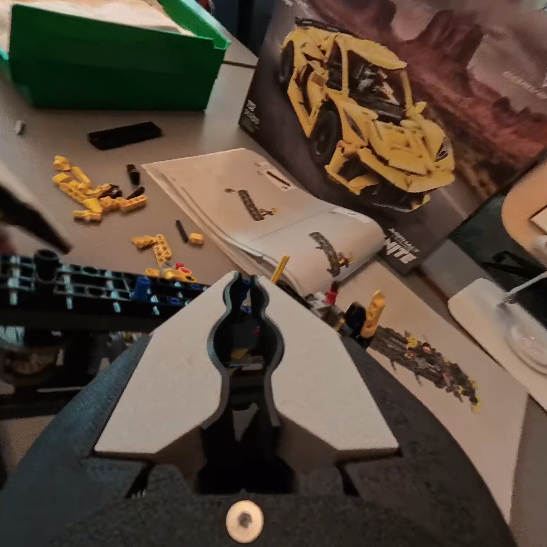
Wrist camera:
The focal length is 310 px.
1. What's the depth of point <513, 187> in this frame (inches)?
Looks like 14.9 inches.
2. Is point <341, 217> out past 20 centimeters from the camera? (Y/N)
Y
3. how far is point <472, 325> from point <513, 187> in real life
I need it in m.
That's roughly 0.177 meters.
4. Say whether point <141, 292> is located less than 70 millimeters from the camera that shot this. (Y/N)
N
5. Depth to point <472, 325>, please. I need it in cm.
Estimated at 43.9 centimeters.
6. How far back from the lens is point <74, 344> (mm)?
That's 125 millimeters.
